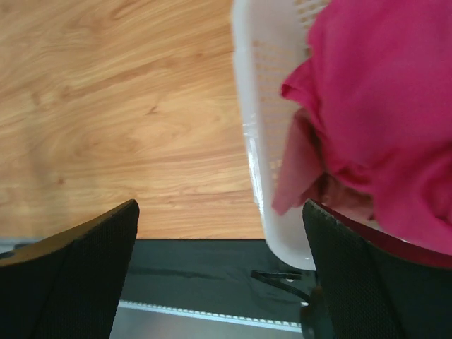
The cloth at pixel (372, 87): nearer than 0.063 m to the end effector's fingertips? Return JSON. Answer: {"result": false}
